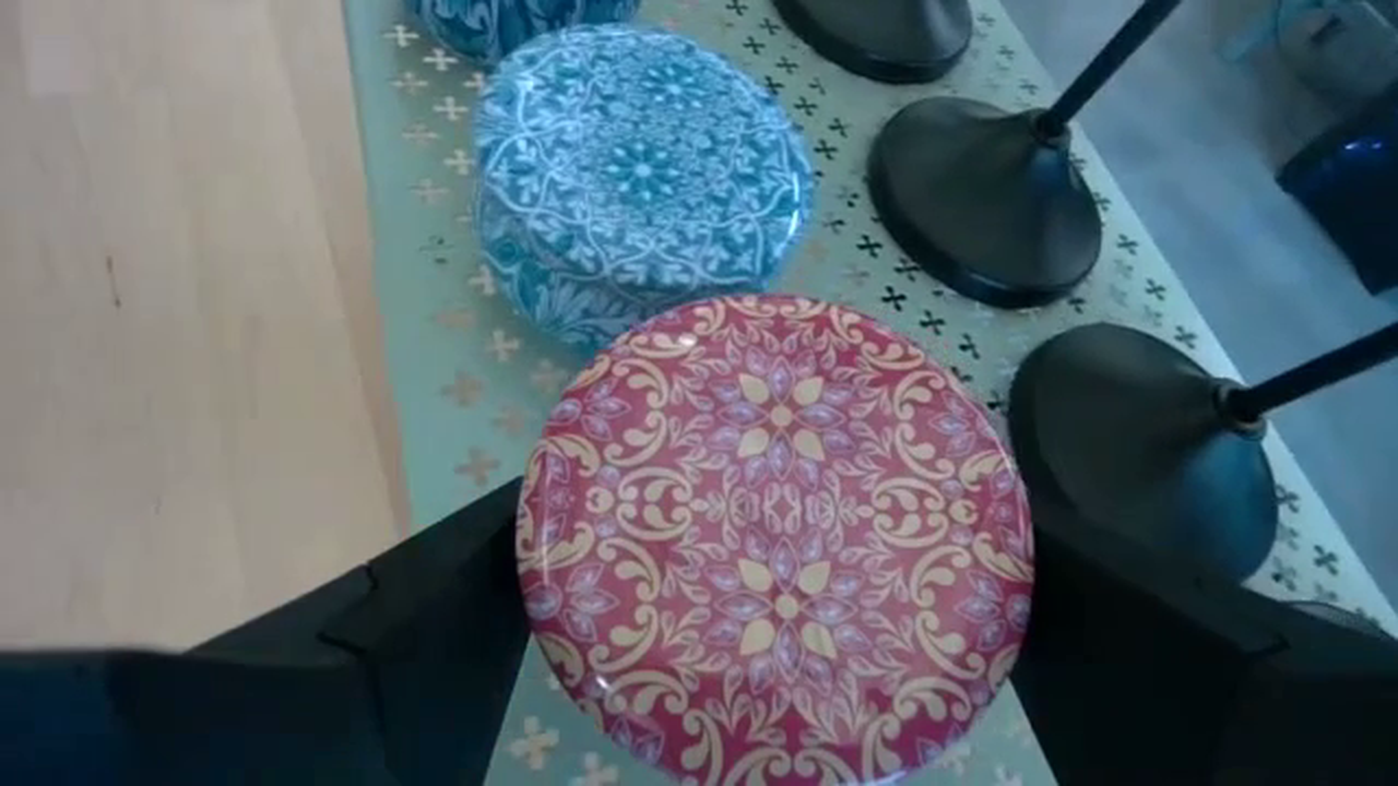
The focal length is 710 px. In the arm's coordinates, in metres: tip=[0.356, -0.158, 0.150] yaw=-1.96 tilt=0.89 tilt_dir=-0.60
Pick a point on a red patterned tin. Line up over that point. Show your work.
Red patterned tin: pixel (778, 536)
Spot straight below the gripper: (764, 508)
Error right in the picture ≈ -0.007 m
Error up in the picture ≈ -0.012 m
Picture right, in the arm's axes = (cos(yaw), sin(yaw)) = (cos(-1.96), sin(-1.96)) = (-0.379, -0.925)
Picture up, in the arm's axes = (-sin(yaw), cos(yaw)) = (0.925, -0.379)
Move = error right × picture right + error up × picture up = -0.007 × (-0.379, -0.925) + (-0.012) × (0.925, -0.379) = (-0.008, 0.011) m
Goal = tip + move = (0.356, -0.158) + (-0.008, 0.011) = (0.348, -0.147) m
Length of the move = √((-0.008)² + 0.011²) = 0.014 m
Already lined up (within 0.02 m)? 0.014 < 0.02, so yes
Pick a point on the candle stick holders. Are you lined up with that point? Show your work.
Candle stick holders: pixel (988, 197)
Spot straight below the gripper: (764, 508)
Error right in the picture ≈ 0.070 m
Error up in the picture ≈ 0.095 m
Picture right, in the arm's axes = (cos(yaw), sin(yaw)) = (cos(-1.96), sin(-1.96)) = (-0.379, -0.925)
Picture up, in the arm's axes = (-sin(yaw), cos(yaw)) = (0.925, -0.379)
Move = error right × picture right + error up × picture up = 0.070 × (-0.379, -0.925) + 0.095 × (0.925, -0.379) = (0.061, -0.101) m
Goal = tip + move = (0.356, -0.158) + (0.061, -0.101) = (0.417, -0.259) m
Length of the move = √(0.061² + (-0.101)²) = 0.118 m
Lined up (within 0.02 m)? 0.118 ≥ 0.02, so no
